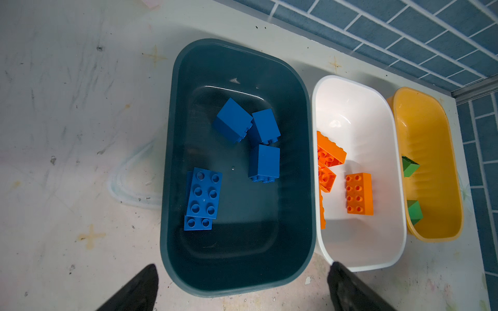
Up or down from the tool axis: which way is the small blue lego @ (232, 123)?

Up

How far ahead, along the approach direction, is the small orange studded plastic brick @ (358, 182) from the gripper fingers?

Approximately 7.4 in

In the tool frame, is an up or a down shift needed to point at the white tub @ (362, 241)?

Down

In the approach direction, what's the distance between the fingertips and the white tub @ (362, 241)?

Approximately 5.6 in

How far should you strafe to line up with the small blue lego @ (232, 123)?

0.4 in to the left

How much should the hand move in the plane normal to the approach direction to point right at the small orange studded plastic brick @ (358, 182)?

7.8 in to the right; 2.4 in down

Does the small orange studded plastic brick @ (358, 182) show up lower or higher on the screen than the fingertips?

Higher

